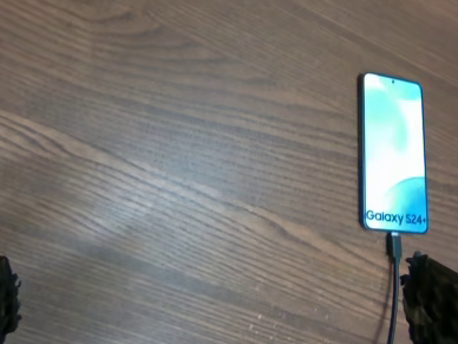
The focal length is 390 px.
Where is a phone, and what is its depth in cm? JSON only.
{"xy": [392, 115], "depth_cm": 38.8}
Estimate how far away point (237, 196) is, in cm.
33.2
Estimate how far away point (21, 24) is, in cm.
30.6
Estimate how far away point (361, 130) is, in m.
0.377
